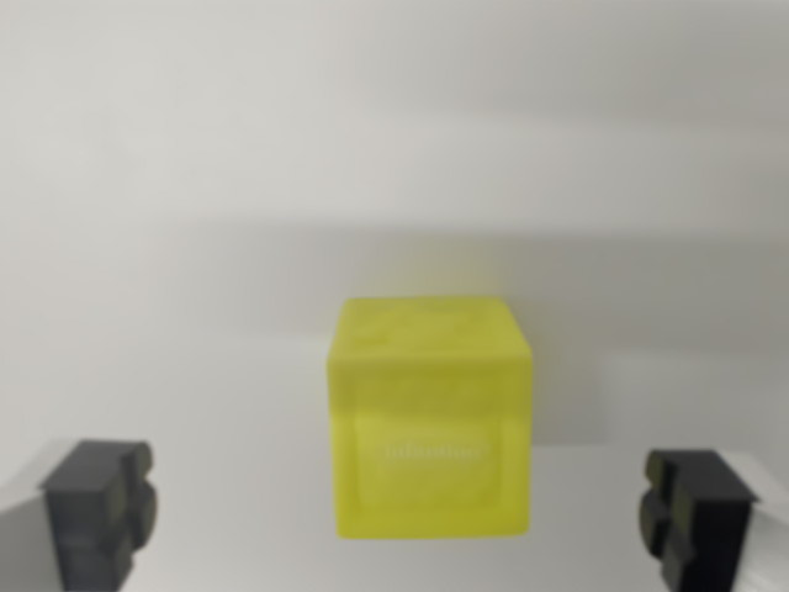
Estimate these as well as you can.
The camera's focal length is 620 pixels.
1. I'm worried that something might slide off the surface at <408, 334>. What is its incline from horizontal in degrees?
87°
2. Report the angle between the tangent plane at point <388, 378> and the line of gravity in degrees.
89°
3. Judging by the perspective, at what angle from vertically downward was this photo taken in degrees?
15°
